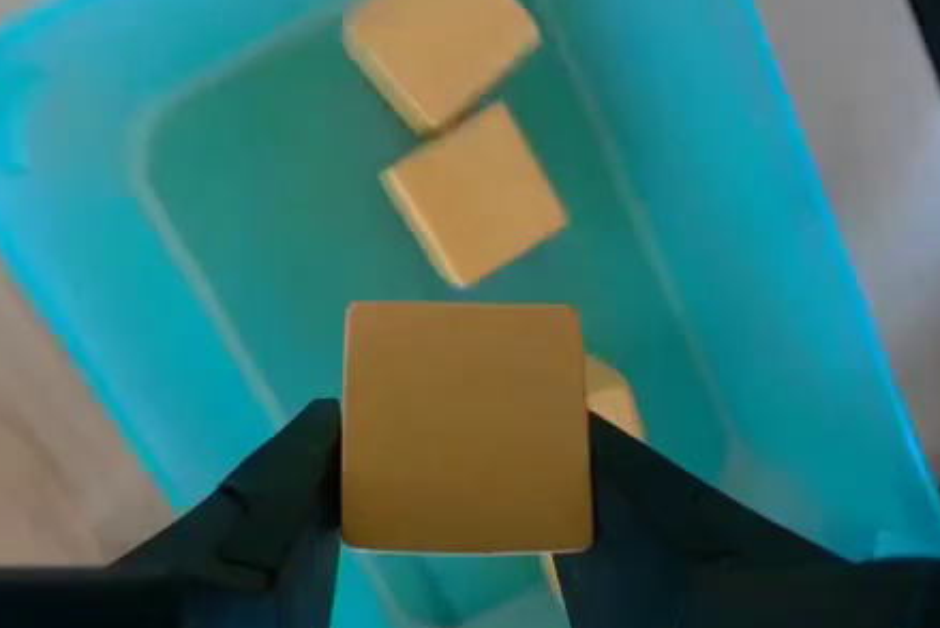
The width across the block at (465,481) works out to 1.2 inches.
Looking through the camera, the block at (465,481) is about 3.2 inches away.
